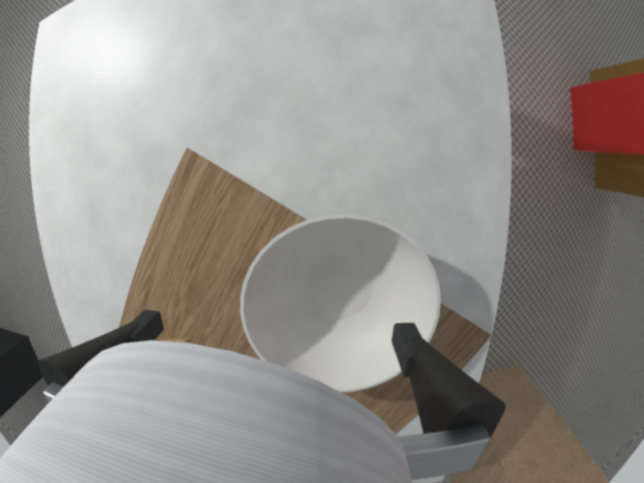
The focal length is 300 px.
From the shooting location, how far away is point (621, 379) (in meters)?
1.319

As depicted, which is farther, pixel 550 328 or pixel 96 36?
pixel 550 328

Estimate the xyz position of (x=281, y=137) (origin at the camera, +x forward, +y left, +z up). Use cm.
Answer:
(26.6, 3.8, 9.6)

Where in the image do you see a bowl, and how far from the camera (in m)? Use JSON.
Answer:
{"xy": [338, 299], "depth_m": 0.298}

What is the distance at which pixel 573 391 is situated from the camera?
1302 mm

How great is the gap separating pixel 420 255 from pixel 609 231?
1.606m

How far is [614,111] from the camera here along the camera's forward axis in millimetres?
664

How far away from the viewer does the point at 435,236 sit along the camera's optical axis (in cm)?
28.8

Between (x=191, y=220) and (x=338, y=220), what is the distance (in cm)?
15.0

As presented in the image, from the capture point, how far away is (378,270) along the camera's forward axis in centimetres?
28.8

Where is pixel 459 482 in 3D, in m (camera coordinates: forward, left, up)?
(0.995, -0.648, -1.136)

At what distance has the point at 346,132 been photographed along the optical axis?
0.264 m

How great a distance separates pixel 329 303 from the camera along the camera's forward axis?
0.983 ft

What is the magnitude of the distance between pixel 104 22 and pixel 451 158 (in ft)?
1.412

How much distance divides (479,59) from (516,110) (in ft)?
3.176

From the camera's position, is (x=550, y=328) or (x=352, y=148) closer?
(x=352, y=148)

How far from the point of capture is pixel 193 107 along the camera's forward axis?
0.258 meters

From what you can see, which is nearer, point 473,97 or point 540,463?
point 473,97
